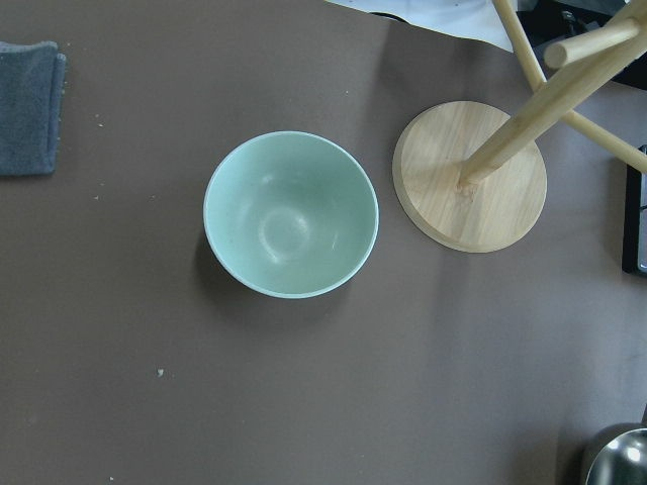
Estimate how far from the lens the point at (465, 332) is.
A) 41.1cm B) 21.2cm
A) 41.1cm
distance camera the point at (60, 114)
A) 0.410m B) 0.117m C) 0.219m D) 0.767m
A) 0.410m
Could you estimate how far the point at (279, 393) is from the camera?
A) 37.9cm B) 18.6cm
A) 37.9cm
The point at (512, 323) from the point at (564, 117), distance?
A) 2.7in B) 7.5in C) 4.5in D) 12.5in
B) 7.5in
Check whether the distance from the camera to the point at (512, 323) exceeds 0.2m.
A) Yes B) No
A) Yes
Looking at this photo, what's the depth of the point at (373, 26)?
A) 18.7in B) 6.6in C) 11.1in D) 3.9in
A) 18.7in
